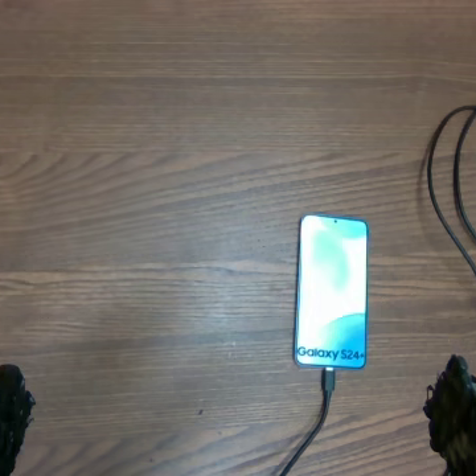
Prompt: do i go right to grab the phone located at <332, 303>? Reply YES or NO.
Response: YES

Prompt: Give the along-axis distance from the fingertip plane to the phone located at <332, 303>. (in centimeters) No need to be exact.
Response: 30 centimetres

